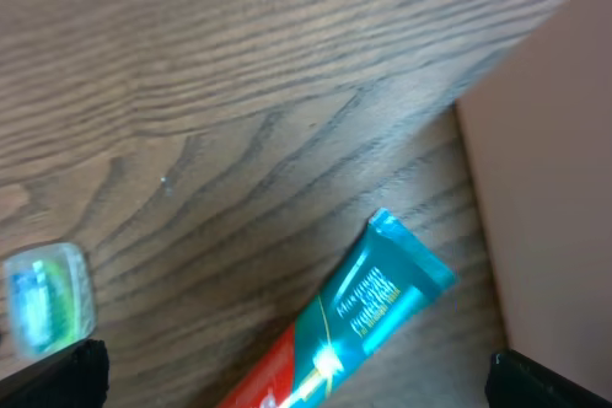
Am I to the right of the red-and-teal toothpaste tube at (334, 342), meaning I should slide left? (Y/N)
N.

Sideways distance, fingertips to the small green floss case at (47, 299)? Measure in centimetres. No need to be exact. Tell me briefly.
Probably 8cm to the left.

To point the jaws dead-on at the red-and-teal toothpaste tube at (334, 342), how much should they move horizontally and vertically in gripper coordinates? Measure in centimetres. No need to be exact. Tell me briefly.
Go 1cm to the right and 2cm down.

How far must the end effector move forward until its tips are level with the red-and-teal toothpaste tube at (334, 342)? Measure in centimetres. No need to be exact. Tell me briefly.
The red-and-teal toothpaste tube at (334, 342): 3cm.

